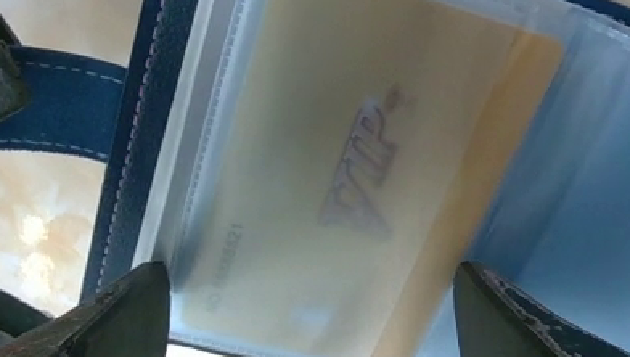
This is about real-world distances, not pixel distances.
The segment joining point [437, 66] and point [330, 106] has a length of 0.8 inches.
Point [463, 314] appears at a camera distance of 5.5 inches.
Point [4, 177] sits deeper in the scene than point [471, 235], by 2.7 inches.
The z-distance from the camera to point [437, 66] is 5.0 inches.
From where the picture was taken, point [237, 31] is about 4.8 inches away.
